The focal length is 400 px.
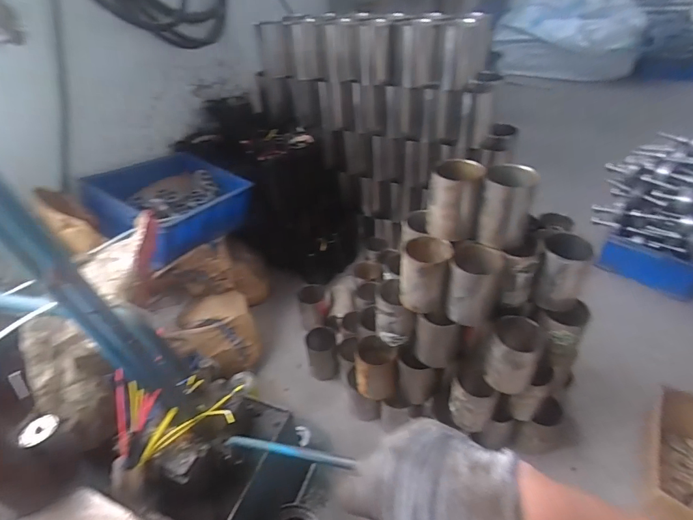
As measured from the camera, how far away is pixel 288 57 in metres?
1.335

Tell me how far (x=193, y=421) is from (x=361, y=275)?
2.587 feet

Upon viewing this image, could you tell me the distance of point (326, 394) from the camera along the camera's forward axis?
3.619ft

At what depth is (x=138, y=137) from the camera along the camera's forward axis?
3.971 ft

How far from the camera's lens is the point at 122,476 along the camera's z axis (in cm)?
61.3

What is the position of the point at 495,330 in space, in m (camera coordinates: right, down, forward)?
(0.295, 0.140, 0.793)

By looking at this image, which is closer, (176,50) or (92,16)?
(92,16)

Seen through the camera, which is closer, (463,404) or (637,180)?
(463,404)

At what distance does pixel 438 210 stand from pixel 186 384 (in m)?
0.539

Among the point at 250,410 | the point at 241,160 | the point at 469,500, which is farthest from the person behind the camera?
the point at 241,160

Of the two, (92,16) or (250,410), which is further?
(92,16)

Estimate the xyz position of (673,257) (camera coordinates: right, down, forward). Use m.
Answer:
(1.047, -0.007, 1.284)

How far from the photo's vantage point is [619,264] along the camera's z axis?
4.681ft

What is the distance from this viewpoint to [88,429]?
66.7 cm

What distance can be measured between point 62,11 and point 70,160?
349 millimetres

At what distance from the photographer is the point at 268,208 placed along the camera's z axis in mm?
1348

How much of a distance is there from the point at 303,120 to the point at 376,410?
1006mm

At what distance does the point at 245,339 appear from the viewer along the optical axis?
1.133 m

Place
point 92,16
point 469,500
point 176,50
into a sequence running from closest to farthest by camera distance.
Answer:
1. point 469,500
2. point 92,16
3. point 176,50

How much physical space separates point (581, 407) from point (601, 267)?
69.3 cm

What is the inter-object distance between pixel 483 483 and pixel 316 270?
1.156m

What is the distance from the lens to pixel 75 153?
107.0cm

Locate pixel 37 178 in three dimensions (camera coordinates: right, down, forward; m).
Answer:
(-0.778, -0.204, 1.010)
